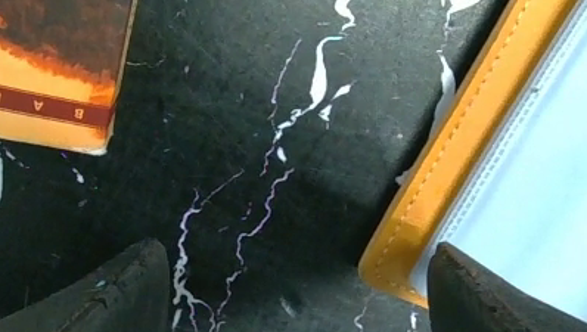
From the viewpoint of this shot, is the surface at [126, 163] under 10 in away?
Yes
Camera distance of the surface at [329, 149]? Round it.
6 in
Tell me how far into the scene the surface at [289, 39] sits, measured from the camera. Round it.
6 in
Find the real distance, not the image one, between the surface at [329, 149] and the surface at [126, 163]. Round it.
2 in
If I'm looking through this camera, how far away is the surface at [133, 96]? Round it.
5 in
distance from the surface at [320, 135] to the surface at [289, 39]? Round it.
1 in
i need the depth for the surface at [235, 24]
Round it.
5 in
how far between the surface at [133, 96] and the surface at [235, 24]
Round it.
1 in
